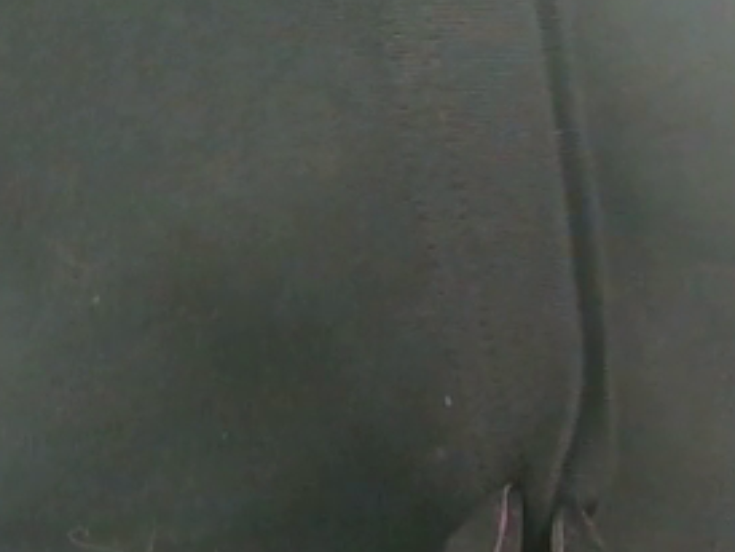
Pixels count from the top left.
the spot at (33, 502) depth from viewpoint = 15.8 centimetres
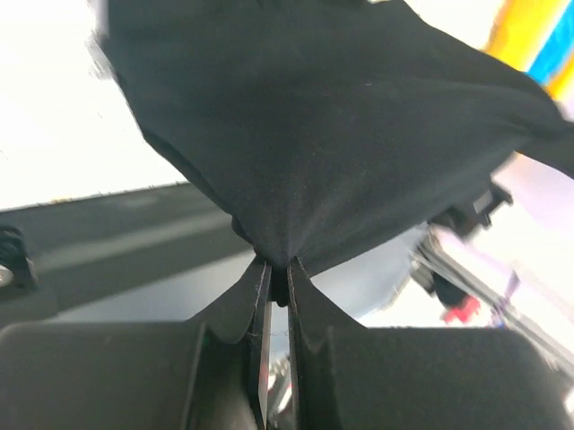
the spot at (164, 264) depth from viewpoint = 36.8 centimetres
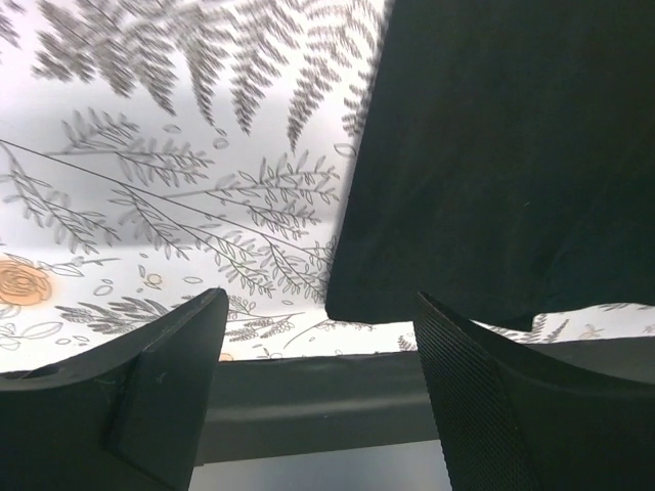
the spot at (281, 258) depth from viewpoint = 18.2 centimetres
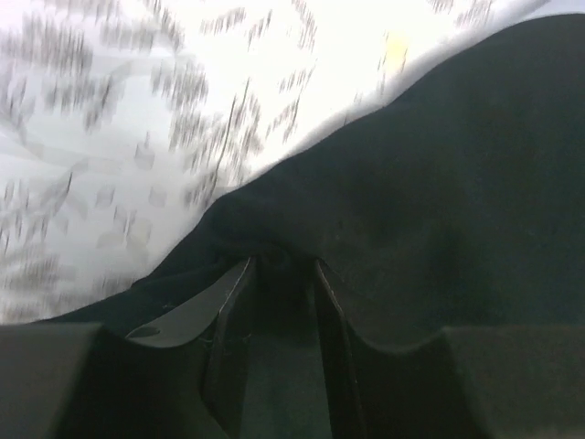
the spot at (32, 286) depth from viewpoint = 13.2 centimetres
